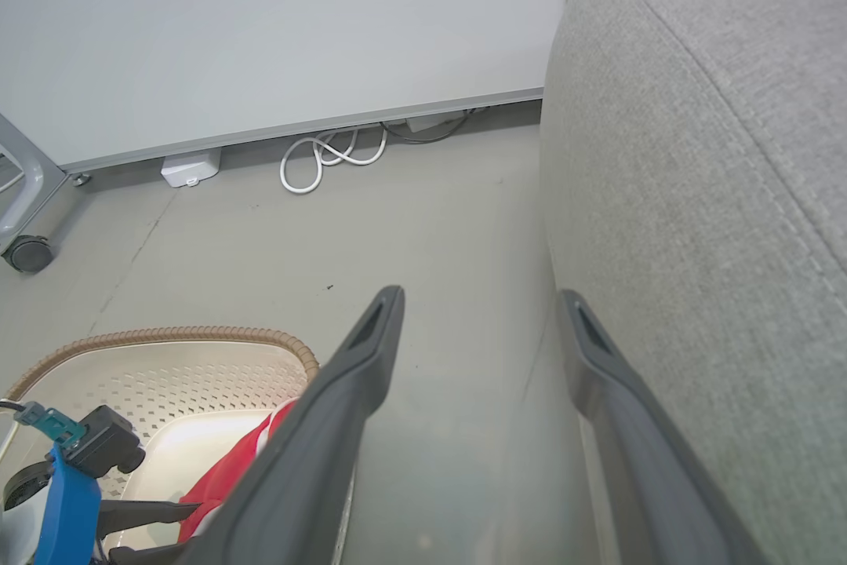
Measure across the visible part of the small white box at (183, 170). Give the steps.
Real size ≈ 9.8 cm
Edges: (162, 174), (219, 164)
Size in the image = √((219 − 162)² + (174 − 164)²) = 58 px
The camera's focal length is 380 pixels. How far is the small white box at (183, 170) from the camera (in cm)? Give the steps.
Depth = focal length × real size / size in the image = 380 × 9.8 / 58 = 64.2 cm
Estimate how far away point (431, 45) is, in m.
0.56
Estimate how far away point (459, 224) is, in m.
0.57
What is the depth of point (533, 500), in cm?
35.5
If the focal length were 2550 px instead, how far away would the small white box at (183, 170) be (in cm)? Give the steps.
Depth = focal length × real size / size in the image = 2550 × 9.8 / 58 = 430.9 cm
